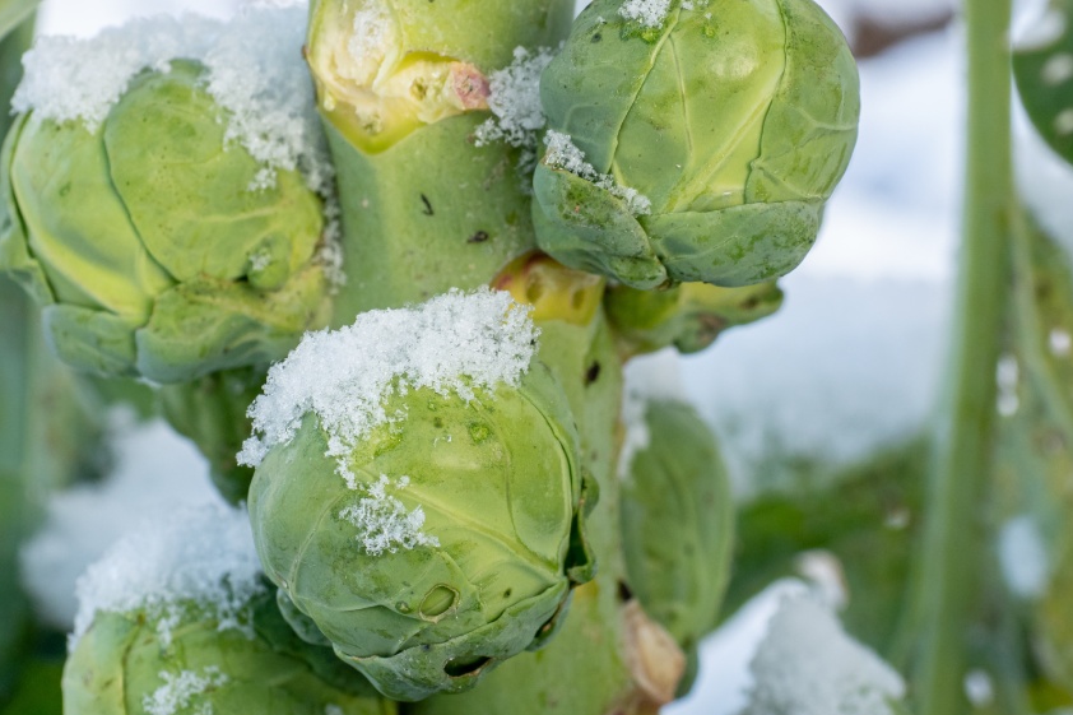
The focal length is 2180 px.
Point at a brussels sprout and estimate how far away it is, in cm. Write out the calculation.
Position in the image: (458, 541)
Endpoints: (286, 595), (576, 470)
Size in the image = sqrt((576 - 286)^2 + (595 - 470)^2) = 316 px
Real size: about 3.2 cm
Depth = focal length * real size / size in the image = 2180 * 3.2 / 316 = 22.1 cm
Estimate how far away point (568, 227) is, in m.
0.229
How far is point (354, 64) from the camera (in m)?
0.236
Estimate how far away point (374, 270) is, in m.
0.246
